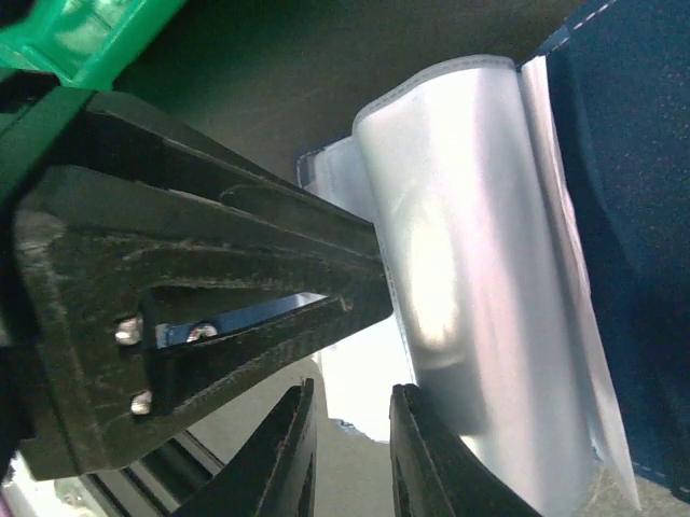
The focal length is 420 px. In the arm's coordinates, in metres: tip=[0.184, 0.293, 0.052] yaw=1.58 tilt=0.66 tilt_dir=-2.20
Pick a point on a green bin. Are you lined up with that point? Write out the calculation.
Green bin: at (80, 40)
Spot straight below the gripper: (428, 355)
Offset right in the picture ~ -0.122 m
Offset up in the picture ~ 0.112 m
Picture right, in the arm's axes = (cos(yaw), sin(yaw)) = (cos(1.58), sin(1.58)) = (-0.009, 1.000)
Picture up, in the arm's axes = (-sin(yaw), cos(yaw)) = (-1.000, -0.009)
Move = offset right * picture right + offset up * picture up = -0.122 * (-0.009, 1.000) + 0.112 * (-1.000, -0.009) = (-0.111, -0.123) m
Target = tip + move = (0.184, 0.293) + (-0.111, -0.123) = (0.073, 0.170) m
Length of the move = sqrt((-0.111)**2 + (-0.123)**2) = 0.166 m
Lined up (within 0.02 m)? 0.166 >= 0.02, so no
